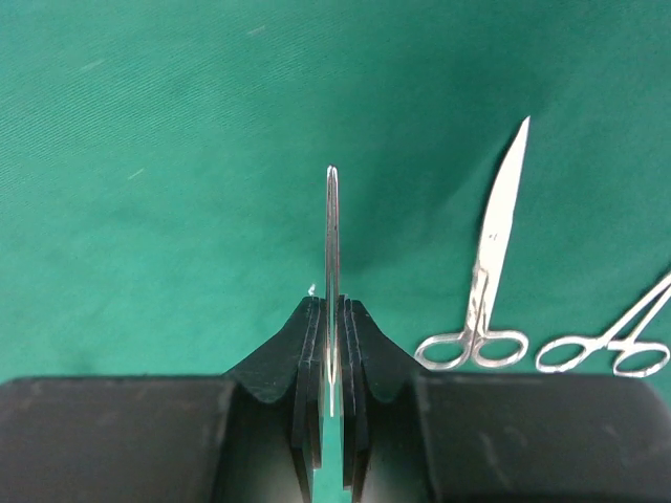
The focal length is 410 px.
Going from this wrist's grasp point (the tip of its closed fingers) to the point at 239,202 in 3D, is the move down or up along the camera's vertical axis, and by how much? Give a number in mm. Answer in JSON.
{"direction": "up", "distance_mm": 35}

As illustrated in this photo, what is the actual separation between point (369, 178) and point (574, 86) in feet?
0.206

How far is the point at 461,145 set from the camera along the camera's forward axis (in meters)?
0.126

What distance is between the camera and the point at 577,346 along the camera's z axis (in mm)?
196

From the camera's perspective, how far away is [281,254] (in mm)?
157

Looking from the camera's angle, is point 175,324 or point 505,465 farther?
point 175,324

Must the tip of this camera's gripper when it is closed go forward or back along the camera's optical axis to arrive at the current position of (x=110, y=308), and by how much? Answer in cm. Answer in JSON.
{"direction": "forward", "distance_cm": 3.0}

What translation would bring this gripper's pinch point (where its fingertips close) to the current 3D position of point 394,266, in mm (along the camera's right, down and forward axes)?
(27, -12, 12)

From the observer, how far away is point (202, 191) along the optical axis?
138 millimetres

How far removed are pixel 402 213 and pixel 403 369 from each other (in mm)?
73

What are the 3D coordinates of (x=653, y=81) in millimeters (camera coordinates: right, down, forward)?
(88, -46, 112)

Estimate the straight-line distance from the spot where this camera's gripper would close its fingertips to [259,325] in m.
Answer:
0.050

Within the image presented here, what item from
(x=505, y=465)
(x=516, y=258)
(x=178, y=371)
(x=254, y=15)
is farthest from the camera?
(x=178, y=371)

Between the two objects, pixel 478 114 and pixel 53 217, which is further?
pixel 53 217

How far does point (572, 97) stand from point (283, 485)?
0.121m

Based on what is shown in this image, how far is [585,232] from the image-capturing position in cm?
14.9

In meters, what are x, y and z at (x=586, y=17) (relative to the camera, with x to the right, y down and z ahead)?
(0.063, -0.058, 0.102)

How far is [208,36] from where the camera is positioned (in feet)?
0.347

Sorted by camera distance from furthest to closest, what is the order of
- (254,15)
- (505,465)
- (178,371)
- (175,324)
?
(178,371)
(175,324)
(254,15)
(505,465)

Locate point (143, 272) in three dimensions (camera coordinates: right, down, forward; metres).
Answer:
(-0.076, 0.009, 0.164)

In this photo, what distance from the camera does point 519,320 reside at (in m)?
0.183

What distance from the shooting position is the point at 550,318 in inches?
7.17

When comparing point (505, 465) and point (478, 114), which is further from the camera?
point (478, 114)

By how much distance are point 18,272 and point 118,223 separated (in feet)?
0.185

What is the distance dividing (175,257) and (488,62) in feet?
0.410

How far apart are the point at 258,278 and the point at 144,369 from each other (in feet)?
0.315

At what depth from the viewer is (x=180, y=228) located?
0.489ft
